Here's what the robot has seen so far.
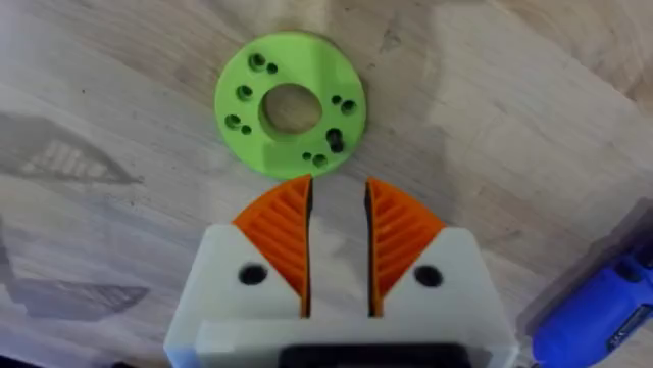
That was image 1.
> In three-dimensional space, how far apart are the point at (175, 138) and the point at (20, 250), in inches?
6.4
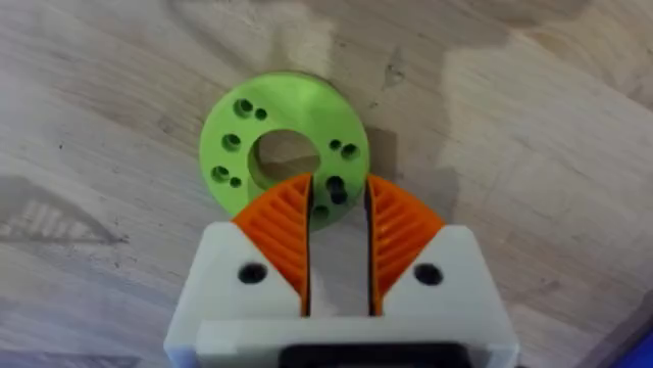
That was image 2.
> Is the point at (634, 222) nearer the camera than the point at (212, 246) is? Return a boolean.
False
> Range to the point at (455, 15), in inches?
7.2
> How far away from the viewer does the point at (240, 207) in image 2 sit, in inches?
8.2
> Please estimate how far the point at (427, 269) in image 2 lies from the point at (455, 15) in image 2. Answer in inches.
4.9
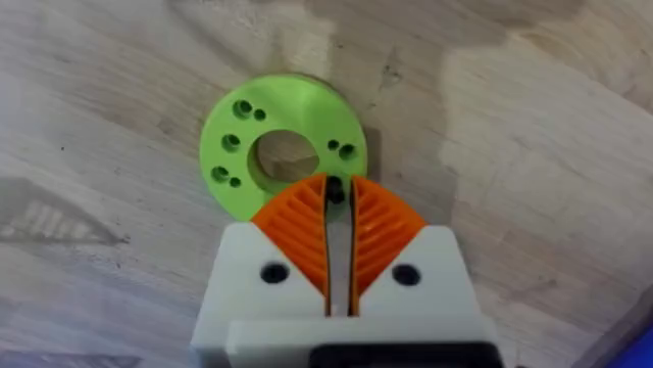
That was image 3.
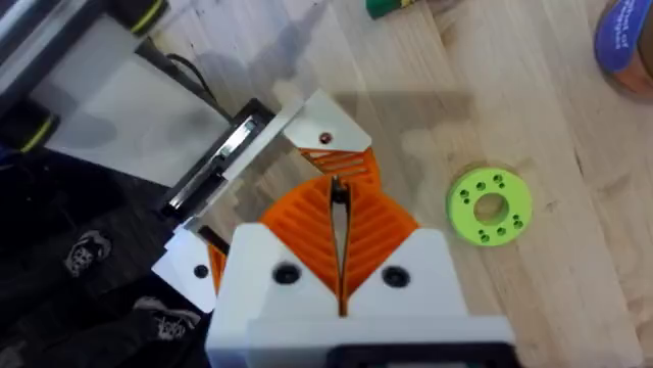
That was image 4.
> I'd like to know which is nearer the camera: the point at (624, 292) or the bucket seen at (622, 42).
bucket seen at (622, 42)
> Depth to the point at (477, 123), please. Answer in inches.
16.0
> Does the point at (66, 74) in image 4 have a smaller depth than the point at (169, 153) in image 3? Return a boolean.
True
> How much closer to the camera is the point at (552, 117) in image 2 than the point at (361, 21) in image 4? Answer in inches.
7.6
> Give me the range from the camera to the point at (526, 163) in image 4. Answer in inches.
16.2
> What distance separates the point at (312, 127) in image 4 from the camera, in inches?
10.0
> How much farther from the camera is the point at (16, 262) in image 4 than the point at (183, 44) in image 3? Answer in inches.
48.8
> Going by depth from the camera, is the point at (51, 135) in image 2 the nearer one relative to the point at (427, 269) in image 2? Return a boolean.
False
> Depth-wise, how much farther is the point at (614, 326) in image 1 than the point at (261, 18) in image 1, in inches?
2.7
